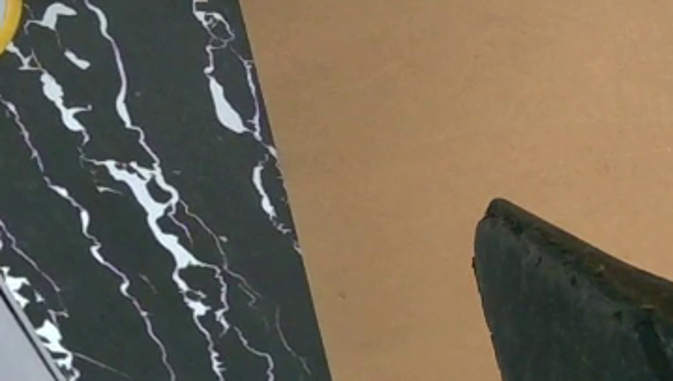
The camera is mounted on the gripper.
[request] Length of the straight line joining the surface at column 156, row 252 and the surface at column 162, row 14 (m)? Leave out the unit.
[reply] 0.118
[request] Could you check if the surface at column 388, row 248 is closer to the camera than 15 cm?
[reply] no
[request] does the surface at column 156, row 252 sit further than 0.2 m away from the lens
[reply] yes
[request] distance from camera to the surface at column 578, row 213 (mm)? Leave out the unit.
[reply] 329
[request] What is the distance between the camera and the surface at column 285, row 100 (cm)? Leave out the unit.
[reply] 31.6
